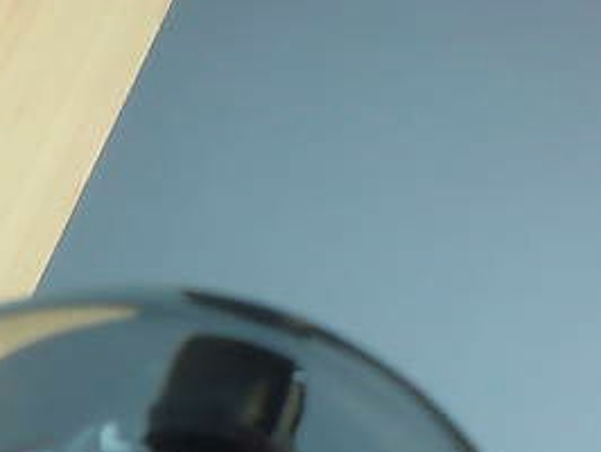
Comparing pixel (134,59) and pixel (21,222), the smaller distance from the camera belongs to pixel (21,222).
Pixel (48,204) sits 0.664 m from the camera.
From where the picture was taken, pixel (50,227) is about 0.680 m away.
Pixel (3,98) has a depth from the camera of 0.563 m.
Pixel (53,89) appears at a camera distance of 0.620 m.
